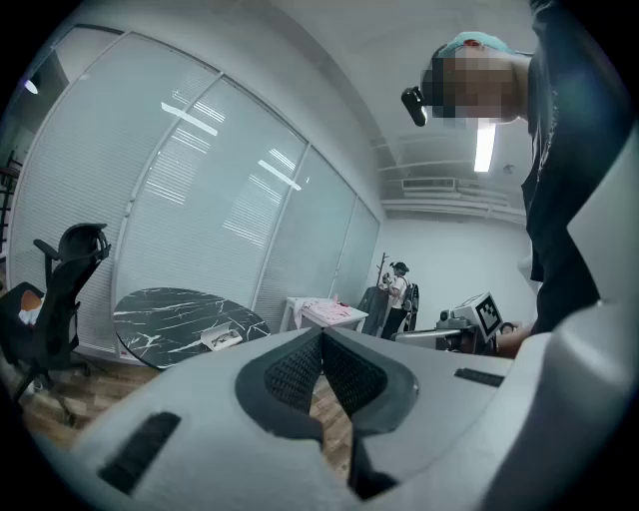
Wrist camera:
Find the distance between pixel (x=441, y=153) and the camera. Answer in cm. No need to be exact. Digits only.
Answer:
179
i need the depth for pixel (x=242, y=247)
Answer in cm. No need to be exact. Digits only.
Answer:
113
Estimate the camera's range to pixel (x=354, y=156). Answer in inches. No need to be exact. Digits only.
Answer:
79
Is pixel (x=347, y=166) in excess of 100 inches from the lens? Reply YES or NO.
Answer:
NO.
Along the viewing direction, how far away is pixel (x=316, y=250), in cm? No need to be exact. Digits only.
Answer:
172
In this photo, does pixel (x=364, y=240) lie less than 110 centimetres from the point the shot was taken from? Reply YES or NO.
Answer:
NO.
